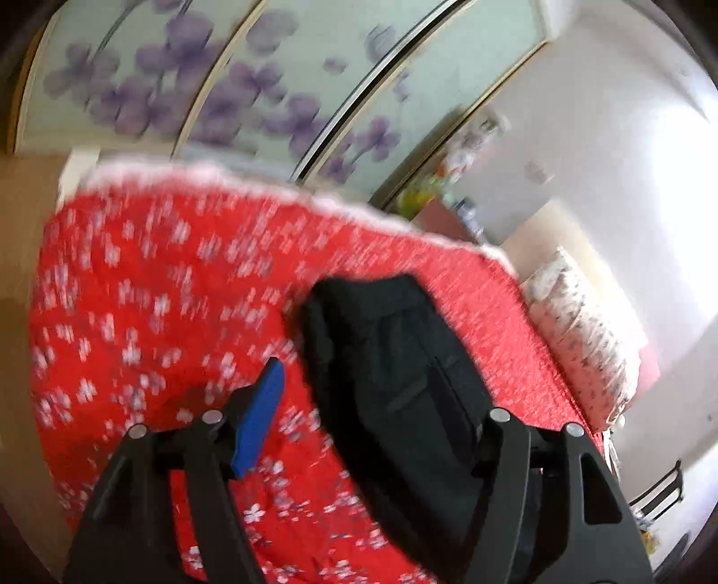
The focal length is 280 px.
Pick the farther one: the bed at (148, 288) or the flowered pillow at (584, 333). the flowered pillow
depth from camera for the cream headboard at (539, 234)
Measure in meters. approx. 1.459 m
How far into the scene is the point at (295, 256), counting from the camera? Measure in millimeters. approx. 243 mm
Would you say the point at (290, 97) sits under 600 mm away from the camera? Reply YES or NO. NO
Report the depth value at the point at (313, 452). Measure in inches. approx. 5.5 in
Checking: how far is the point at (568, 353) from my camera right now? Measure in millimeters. approx. 864 mm
